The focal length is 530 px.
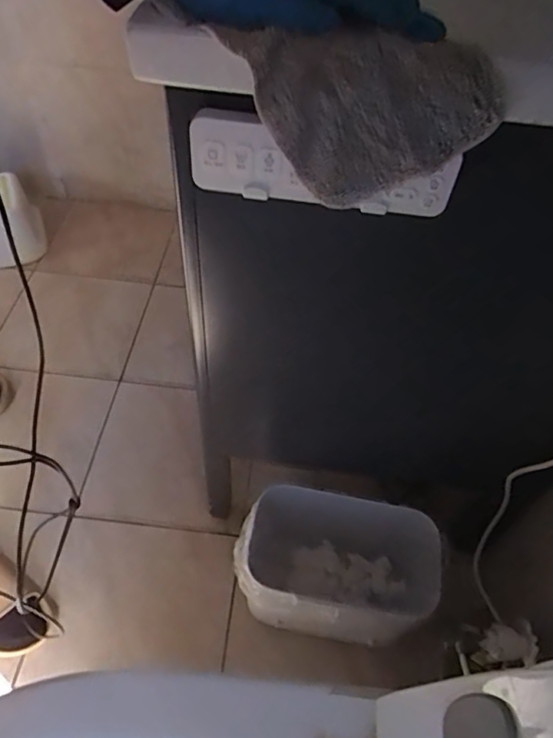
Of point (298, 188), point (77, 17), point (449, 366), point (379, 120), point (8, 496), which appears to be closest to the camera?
point (379, 120)

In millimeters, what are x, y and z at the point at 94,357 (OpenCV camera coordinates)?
(-393, -26, 1141)

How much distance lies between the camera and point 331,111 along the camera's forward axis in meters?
0.339

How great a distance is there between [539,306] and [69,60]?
1.234m

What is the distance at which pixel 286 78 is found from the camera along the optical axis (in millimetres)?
324

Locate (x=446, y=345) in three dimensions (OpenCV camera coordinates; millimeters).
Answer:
(201, -28, 627)

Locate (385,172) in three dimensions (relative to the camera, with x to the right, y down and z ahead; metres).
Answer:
(0.076, -0.137, 0.370)

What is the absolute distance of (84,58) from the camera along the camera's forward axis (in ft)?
3.995

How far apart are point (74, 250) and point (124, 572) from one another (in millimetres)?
775

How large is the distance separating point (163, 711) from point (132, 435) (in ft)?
2.091

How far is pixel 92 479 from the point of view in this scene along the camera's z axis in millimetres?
979

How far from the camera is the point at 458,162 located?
366mm

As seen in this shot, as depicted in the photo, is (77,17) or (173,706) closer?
(173,706)

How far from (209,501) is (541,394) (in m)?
0.581

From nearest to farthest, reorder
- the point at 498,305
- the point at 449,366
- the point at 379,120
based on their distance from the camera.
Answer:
1. the point at 379,120
2. the point at 498,305
3. the point at 449,366

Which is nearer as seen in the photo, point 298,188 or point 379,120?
point 379,120

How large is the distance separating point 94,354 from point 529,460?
2.848 feet

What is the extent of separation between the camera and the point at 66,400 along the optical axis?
3.508 ft

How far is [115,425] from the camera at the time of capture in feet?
3.426

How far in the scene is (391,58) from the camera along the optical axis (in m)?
0.321

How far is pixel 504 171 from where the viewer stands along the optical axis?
0.347 metres

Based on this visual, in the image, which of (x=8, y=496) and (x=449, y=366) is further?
(x=8, y=496)

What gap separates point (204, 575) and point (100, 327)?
1.949 feet
